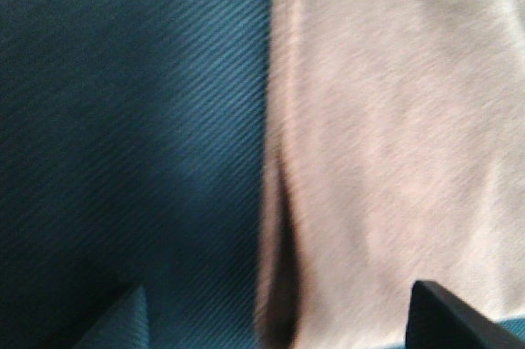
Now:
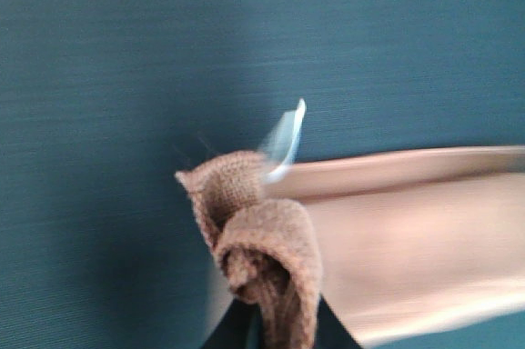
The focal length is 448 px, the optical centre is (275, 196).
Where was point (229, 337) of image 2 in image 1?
on the gripper
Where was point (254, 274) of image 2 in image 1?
moved
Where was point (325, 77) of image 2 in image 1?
out of view
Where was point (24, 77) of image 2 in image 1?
out of view
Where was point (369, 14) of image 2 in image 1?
out of view
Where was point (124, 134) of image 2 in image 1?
out of view
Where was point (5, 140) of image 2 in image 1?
out of view
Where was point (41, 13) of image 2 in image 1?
out of view
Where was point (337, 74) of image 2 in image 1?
out of view
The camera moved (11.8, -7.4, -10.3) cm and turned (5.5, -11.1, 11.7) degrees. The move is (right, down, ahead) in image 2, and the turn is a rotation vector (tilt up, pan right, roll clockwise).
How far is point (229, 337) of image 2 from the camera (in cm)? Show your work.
Same point in image 1: it moves with the camera, so can't triangulate
Estimated depth ≈ 8.7 cm
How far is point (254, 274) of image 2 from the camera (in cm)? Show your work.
Same point in image 1: it moved, so can't triangulate
Estimated depth ≈ 10.4 cm
